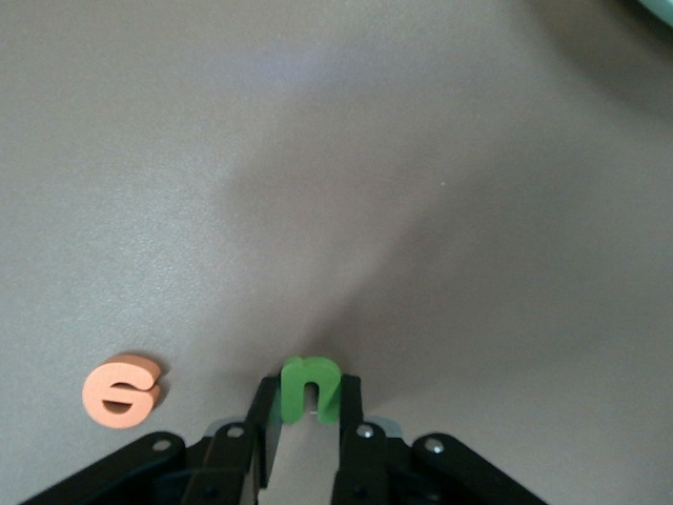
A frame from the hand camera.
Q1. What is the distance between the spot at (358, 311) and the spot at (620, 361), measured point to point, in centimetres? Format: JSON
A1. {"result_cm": 11.1}

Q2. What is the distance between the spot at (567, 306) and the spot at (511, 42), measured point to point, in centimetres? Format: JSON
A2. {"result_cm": 10.4}

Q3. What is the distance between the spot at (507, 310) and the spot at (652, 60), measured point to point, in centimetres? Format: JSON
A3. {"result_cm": 10.8}

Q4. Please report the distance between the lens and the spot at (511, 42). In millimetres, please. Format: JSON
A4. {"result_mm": 148}

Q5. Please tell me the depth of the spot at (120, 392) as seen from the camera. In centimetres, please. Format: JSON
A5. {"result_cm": 14.7}

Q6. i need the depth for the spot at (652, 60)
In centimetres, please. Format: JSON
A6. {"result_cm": 15.1}

